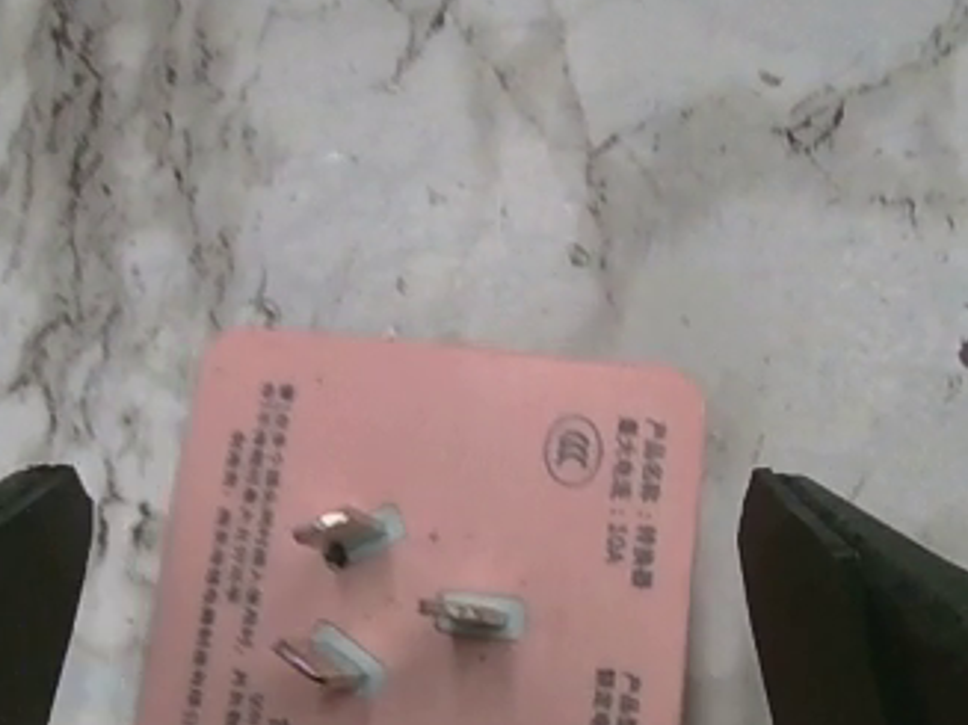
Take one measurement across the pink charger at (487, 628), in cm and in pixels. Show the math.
Physical size ≈ 5.9 cm
Endpoints: (159, 588), (684, 653)
Size in pixels = √((684 - 159)² + (653 - 588)²) = 529 px
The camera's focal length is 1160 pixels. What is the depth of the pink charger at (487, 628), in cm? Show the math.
Depth = focal length · physical size / size in pixels = 1160 · 5.9 / 529 = 12.9 cm
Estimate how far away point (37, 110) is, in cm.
21.1
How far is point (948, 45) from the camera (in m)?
0.202
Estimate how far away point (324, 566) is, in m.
0.129
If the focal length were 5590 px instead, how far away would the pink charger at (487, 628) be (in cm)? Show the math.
Depth = focal length · physical size / size in pixels = 5590 · 5.9 / 529 = 62.3 cm
